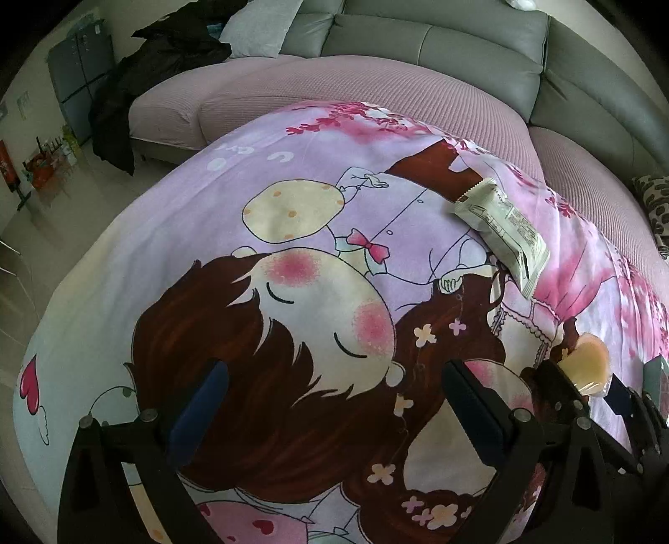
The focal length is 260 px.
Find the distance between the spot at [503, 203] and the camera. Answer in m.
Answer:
Approximately 0.157 metres
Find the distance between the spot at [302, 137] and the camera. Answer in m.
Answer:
Approximately 0.217 metres
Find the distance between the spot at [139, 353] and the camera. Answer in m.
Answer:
Approximately 0.110 metres
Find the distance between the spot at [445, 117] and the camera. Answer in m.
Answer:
Approximately 0.311 metres
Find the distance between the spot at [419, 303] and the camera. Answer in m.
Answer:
Approximately 0.138 metres
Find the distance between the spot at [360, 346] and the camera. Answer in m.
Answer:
Approximately 0.127 metres
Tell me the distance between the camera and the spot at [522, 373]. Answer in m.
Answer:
Approximately 0.119 metres
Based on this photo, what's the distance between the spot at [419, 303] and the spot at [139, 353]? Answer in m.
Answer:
Approximately 0.161 metres
